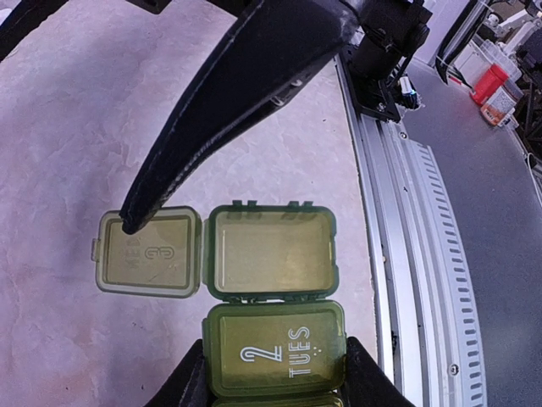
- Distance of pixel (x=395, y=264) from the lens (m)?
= 0.241
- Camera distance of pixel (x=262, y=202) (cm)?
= 23.7
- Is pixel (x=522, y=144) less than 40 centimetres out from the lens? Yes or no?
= no
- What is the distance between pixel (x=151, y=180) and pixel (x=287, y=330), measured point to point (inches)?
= 2.1
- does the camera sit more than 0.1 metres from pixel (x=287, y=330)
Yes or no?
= no
